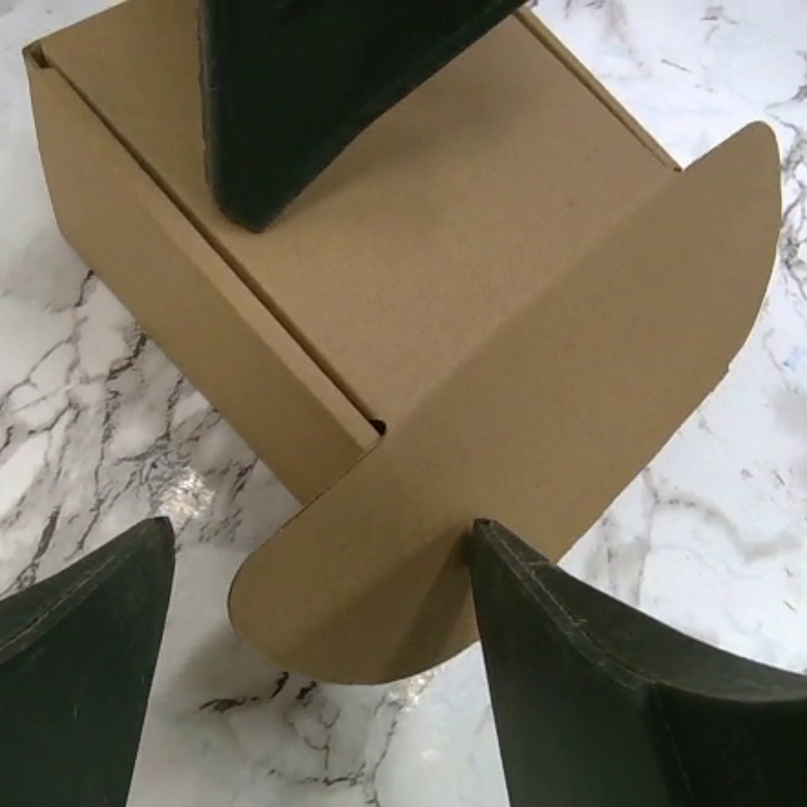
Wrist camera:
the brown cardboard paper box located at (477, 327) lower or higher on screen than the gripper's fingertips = Higher.
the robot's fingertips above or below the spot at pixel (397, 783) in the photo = Above.
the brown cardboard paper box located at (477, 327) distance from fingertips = 2 inches.
